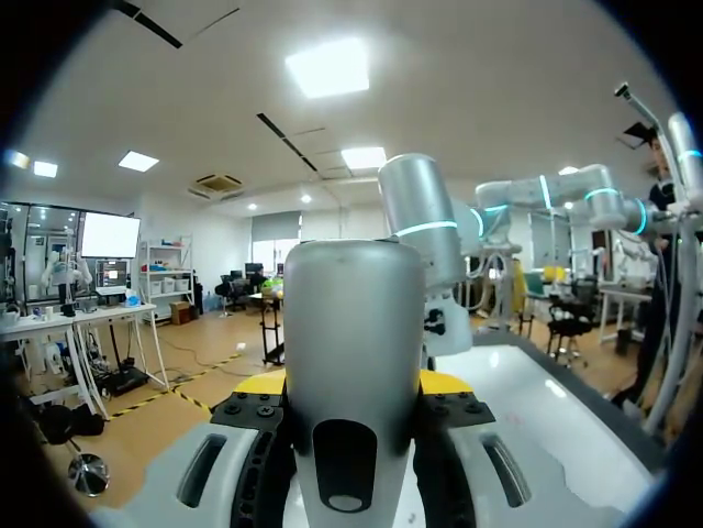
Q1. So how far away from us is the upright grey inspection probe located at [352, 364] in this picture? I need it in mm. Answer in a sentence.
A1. The upright grey inspection probe located at [352, 364] has a depth from the camera of 70 mm.

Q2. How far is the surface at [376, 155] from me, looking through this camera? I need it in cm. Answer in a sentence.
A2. The z-distance from the camera to the surface at [376, 155] is 311.4 cm.

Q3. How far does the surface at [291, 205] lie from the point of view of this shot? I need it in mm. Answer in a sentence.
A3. Seen from the camera, the surface at [291, 205] lies at a depth of 4999 mm.

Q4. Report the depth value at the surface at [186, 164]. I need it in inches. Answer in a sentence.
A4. Looking through the camera, the surface at [186, 164] is about 98.4 in away.

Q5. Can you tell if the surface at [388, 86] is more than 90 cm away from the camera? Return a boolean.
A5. True

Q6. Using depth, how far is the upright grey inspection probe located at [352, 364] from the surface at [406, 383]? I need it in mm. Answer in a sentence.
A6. The segment joining the upright grey inspection probe located at [352, 364] and the surface at [406, 383] has a length of 23 mm.

